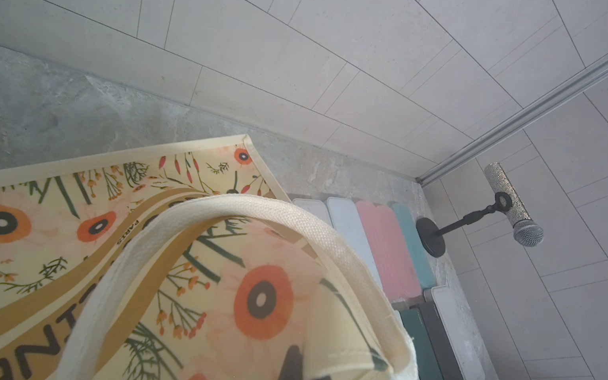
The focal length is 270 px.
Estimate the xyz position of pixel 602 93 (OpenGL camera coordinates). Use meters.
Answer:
(0.722, 0.218, -0.650)

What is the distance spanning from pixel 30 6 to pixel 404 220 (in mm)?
778

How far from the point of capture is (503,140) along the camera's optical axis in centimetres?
79.2

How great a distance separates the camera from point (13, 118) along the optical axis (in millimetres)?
325

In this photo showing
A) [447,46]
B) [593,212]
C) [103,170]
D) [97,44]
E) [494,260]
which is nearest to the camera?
[103,170]

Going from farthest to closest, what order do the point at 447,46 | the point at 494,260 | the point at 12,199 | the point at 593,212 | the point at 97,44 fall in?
1. the point at 494,260
2. the point at 593,212
3. the point at 447,46
4. the point at 97,44
5. the point at 12,199

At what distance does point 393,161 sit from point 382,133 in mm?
158

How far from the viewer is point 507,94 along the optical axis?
2.231 feet

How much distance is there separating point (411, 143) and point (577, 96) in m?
0.41

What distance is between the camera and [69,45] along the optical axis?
1.244ft

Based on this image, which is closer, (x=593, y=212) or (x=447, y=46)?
(x=447, y=46)

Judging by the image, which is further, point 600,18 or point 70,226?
point 600,18

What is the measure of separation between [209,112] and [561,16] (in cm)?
69.8

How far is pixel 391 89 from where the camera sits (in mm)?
580

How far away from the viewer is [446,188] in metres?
0.89

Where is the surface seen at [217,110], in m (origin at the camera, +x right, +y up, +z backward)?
(-0.169, 0.143, -0.525)

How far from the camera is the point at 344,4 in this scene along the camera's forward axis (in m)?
0.42

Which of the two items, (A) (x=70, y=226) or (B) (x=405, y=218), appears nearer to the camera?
(A) (x=70, y=226)

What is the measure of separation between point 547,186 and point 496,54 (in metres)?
0.38

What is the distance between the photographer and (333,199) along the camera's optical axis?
0.56m

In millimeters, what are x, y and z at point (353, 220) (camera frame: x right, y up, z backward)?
(105, -63, -562)

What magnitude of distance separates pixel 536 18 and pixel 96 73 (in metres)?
0.77

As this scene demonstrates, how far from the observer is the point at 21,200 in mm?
294
